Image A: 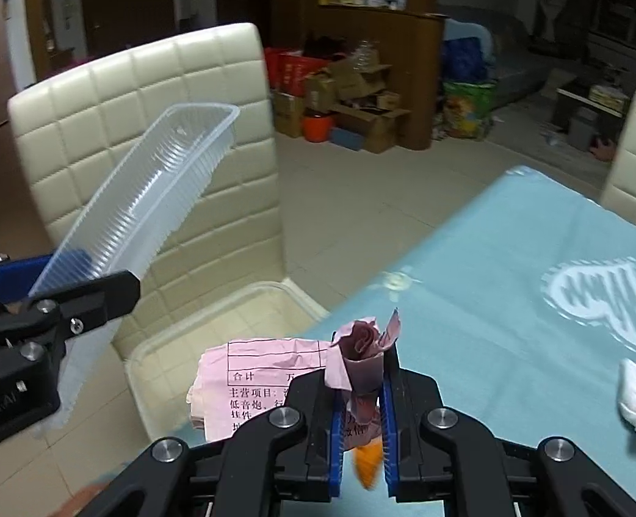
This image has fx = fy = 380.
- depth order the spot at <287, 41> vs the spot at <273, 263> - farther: the spot at <287, 41>
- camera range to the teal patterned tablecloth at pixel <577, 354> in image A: 27 centimeters
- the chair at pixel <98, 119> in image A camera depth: 42 centimeters
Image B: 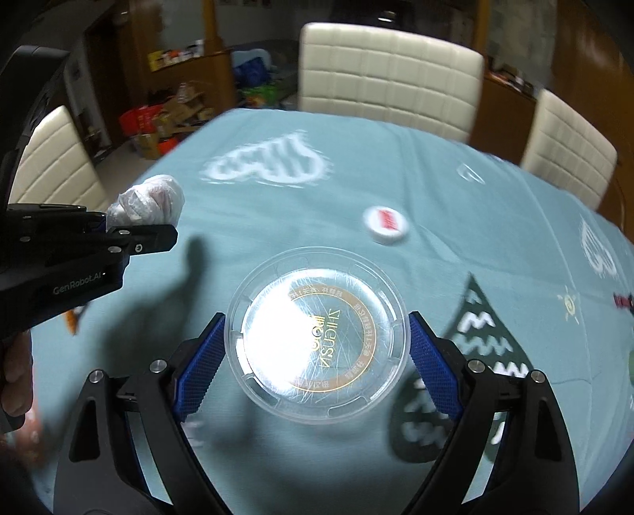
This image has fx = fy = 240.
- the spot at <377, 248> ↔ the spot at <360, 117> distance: 41 centimeters
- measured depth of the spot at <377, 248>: 21 centimeters
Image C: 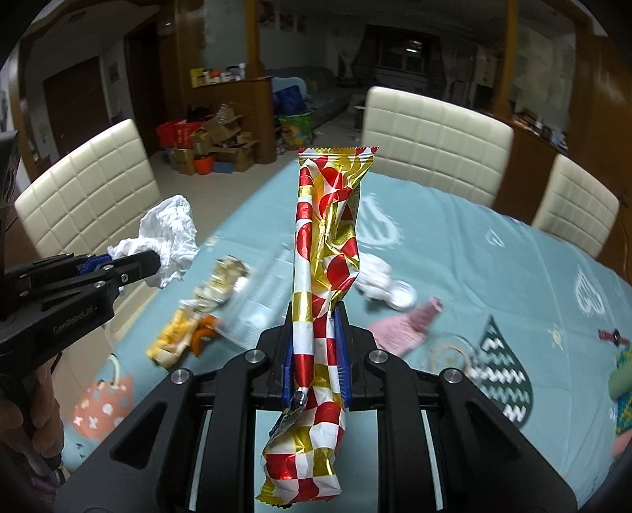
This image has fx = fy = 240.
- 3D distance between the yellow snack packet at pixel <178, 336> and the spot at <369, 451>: 24 centimeters
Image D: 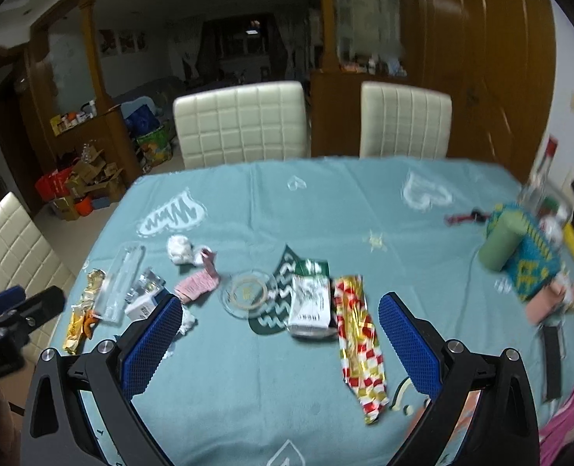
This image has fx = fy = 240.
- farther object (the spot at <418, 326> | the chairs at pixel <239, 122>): the chairs at pixel <239, 122>
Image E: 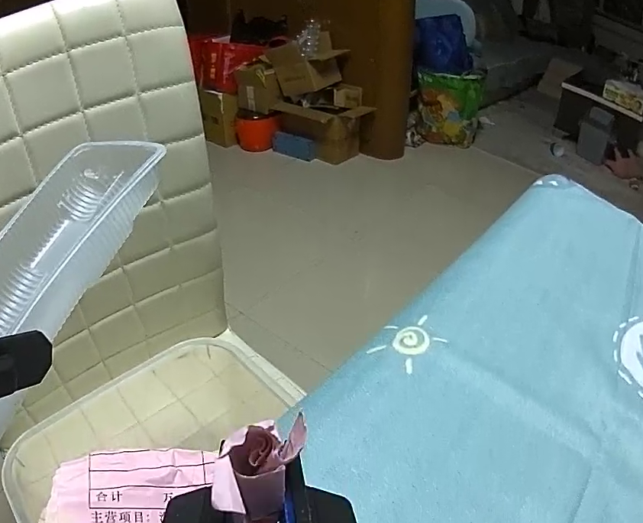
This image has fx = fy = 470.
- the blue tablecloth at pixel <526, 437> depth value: 23 centimeters
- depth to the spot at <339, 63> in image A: 200 centimeters
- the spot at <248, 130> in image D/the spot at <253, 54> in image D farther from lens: the spot at <253, 54> in image D
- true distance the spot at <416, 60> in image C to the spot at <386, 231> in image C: 605 centimeters
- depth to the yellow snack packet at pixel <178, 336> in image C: 24 centimeters
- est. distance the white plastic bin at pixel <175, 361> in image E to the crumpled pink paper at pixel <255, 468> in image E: 39 centimeters
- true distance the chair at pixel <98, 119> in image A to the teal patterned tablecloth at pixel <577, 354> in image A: 62 centimeters
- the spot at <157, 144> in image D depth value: 226 centimeters
